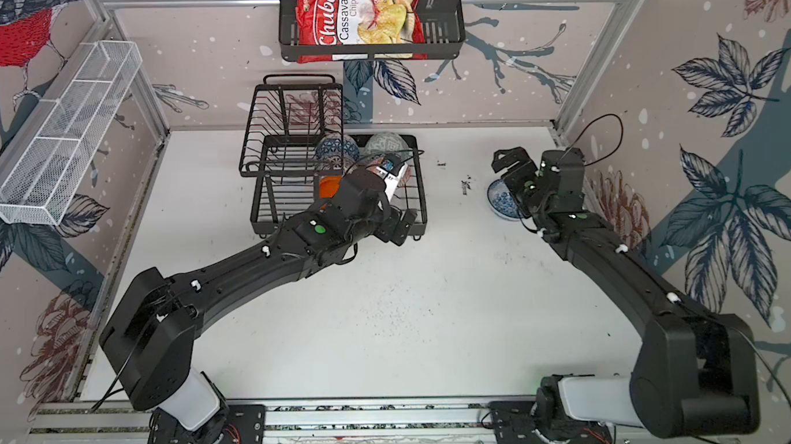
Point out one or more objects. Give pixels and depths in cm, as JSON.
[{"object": "dark blue patterned bowl", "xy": [338, 149], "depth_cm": 114.0}]
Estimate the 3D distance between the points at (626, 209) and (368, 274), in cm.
64.4
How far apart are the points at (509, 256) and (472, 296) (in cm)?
14.1
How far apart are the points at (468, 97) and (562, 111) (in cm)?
28.3
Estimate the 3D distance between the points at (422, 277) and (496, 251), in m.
0.192
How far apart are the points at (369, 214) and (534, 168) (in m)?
0.358
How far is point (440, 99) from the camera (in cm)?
124.3
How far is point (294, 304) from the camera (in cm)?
90.1
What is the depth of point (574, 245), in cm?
60.5
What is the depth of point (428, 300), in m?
0.905
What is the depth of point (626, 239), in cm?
101.4
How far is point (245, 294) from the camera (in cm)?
51.3
